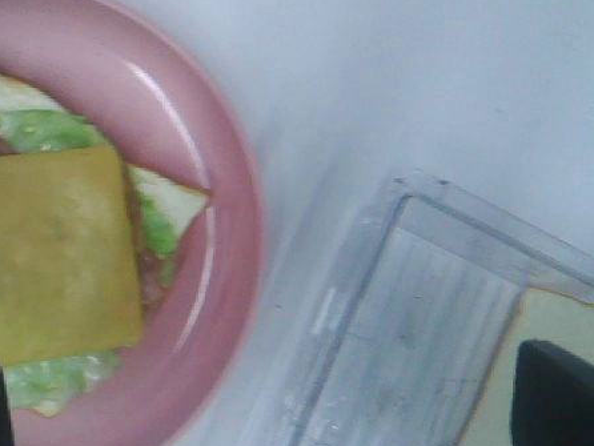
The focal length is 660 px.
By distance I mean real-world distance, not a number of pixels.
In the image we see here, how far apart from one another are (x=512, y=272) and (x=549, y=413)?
25.5 cm

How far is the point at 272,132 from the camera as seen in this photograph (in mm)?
313

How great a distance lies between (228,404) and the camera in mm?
307

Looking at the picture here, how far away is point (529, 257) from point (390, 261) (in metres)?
0.063

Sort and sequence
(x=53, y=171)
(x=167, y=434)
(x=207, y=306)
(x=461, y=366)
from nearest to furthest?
1. (x=53, y=171)
2. (x=167, y=434)
3. (x=207, y=306)
4. (x=461, y=366)

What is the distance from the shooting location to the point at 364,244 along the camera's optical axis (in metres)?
0.329

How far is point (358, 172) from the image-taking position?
0.327 m

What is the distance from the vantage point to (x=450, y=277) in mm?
344

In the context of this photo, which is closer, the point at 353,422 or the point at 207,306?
the point at 207,306

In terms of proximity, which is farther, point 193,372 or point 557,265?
point 557,265

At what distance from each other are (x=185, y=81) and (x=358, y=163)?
9.6 centimetres

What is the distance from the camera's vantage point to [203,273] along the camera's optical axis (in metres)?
0.295

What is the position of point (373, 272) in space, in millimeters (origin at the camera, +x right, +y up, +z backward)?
(37, -24, -330)

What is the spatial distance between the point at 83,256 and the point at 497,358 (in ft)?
0.707

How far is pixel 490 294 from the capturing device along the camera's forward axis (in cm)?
35.1

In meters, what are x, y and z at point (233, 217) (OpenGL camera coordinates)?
(-0.028, 0.002, -0.291)

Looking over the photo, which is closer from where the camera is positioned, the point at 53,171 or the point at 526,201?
the point at 53,171

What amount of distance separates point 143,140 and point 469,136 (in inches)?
6.53

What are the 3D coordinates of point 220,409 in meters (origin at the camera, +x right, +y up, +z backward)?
(-0.035, -0.086, -0.306)

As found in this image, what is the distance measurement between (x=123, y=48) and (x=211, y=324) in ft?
0.404

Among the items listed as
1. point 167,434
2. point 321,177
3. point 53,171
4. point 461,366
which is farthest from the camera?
point 461,366

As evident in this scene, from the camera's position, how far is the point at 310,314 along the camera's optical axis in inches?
12.58

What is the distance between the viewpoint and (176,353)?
0.952 feet
